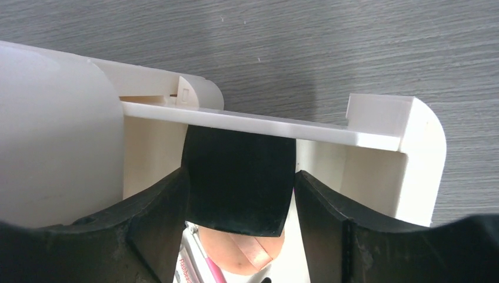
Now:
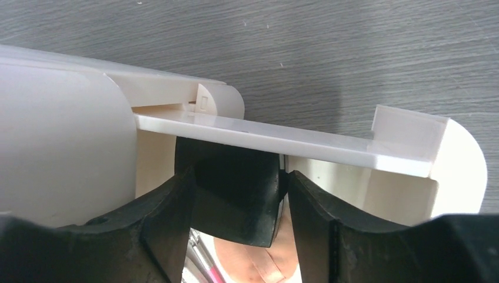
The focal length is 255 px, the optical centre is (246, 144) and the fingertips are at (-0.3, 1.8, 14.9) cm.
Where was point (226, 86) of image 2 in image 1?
[205, 80]
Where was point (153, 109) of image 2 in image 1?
[137, 99]
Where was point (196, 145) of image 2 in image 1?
[187, 136]
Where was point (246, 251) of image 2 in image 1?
[234, 239]
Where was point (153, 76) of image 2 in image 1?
[134, 67]
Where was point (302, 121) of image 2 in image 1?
[281, 113]
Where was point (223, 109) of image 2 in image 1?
[205, 102]
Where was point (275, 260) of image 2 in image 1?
[262, 244]
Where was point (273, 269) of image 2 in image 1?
[261, 253]
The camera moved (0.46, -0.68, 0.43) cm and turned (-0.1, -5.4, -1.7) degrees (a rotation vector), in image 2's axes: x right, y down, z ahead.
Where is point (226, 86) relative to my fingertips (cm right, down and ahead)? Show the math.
In image 1: (205, 80)
Lens distortion: small
Corrected for the turn = (205, 80) rotated by (0.1, 5.4, 1.7) degrees = (231, 79)
Disparity in y = 79 - 86 = -7 px, too small to triangulate
Depth ~ 22.0 cm
Right of the camera = (x - centre x) * depth / focal length = (226 - 246) * 22.0 / 255 = -1.7 cm
Down from the camera = (y - centre y) * depth / focal length = (86 - 144) * 22.0 / 255 = -5.0 cm
Offset = (right, down, depth) - fingertips = (-1.7, -5.0, 22.0) - (-0.3, 1.8, 14.9) = (-1.4, -6.8, 7.1) cm
Is that point where the fingertips would close? no
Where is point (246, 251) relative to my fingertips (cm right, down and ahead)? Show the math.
In image 1: (234, 239)
Lens distortion: small
Corrected for the turn = (234, 239) rotated by (0.1, 5.4, 1.7) degrees = (255, 238)
Disparity in y = 238 - 251 = -13 px
Pixels from centre = 238 - 144 = 94 px
Depth = (focal length * move down - pixels from centre * move ahead) / disparity = (255 * (-0.68) - 94 * 0.43) / (-13) = (-173.4 - 40.42) / (-13) = -213.82 / (-13) = 16.4 cm
Right of the camera = (x - centre x) * depth / focal length = (246 - 246) * 16.4 / 255 = 0.0 cm
Down from the camera = (y - centre y) * depth / focal length = (251 - 144) * 16.4 / 255 = 6.9 cm
Offset = (right, down, depth) - fingertips = (0.0, 6.9, 16.4) - (-0.3, 1.8, 14.9) = (0.3, 5.1, 1.5) cm
Is that point where the fingertips would close? no
